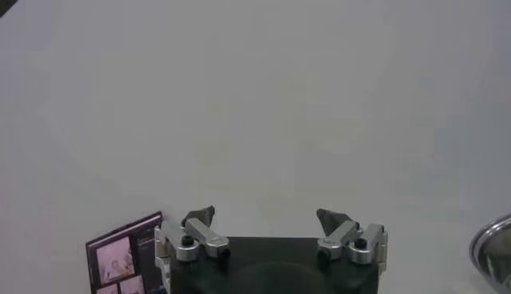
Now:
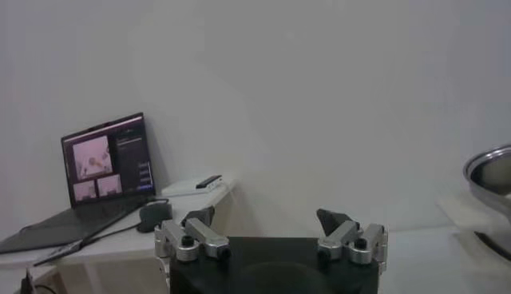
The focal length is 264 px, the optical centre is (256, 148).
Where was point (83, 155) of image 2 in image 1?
[106, 258]
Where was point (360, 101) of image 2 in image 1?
[360, 179]
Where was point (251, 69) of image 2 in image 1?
[255, 162]
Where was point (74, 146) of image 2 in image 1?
[98, 250]
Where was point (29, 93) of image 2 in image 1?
[59, 204]
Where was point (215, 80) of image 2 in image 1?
[225, 175]
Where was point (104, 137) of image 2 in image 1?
[126, 239]
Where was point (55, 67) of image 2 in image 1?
[82, 178]
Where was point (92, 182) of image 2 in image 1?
[115, 286]
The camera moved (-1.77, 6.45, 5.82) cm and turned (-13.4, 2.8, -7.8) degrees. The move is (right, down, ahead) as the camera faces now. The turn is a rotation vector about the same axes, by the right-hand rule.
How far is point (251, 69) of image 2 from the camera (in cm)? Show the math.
Match in image 1: (255, 162)
Lens distortion: small
With the camera's turn undone = (255, 162) rotated by (13.4, -2.8, 7.8) degrees = (244, 99)
Parallax in y = 99 − 69 = 30 px
Pixels from centre = 99 − 148 = -49 px
Depth = (focal length × move down − pixels from centre × move ahead) ÷ parallax = (264 × 6.45 − (-49) × 5.82) ÷ 30 = (1702.8 − (-285.18)) ÷ 30 = 1987.98 ÷ 30 = 66.3 cm
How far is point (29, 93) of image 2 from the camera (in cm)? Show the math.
Match in image 1: (59, 204)
Lens distortion: small
With the camera's turn undone = (59, 204) rotated by (13.4, -2.8, 7.8) degrees = (39, 114)
Parallax in y = 114 − 93 = 21 px
Pixels from centre = 114 − 148 = -34 px
Depth = (focal length × move down − pixels from centre × move ahead) ÷ parallax = (264 × 6.45 − (-34) × 5.82) ÷ 21 = (1702.8 − (-197.88)) ÷ 21 = 1900.68 ÷ 21 = 90.5 cm
